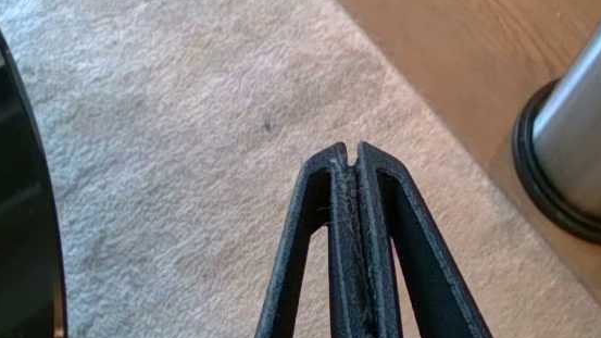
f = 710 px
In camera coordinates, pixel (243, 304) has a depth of 764 millimeters.
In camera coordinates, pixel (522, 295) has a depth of 784 millimeters.
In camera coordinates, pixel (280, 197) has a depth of 821 millimeters.
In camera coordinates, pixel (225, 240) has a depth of 796 millimeters.
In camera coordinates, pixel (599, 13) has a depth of 981 millimeters.
